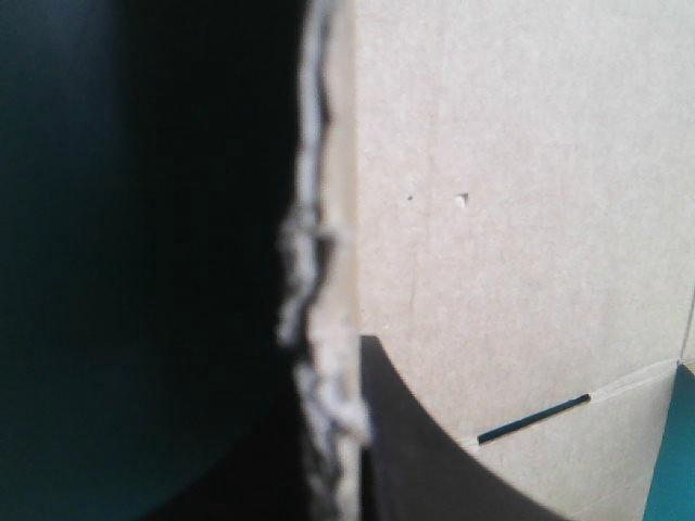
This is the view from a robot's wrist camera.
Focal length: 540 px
How much distance separates the camera from the spot at [451, 390]? A rough figure will do.
18 cm

Find the distance between the spot at [689, 172] and the camera. A rough figure will do.
20 cm

How far does the camera sit from the spot at [517, 359]? A rough figure will do.
19 cm

Depth estimate for the spot at [561, 462], please. A rough figure will do.
22 cm

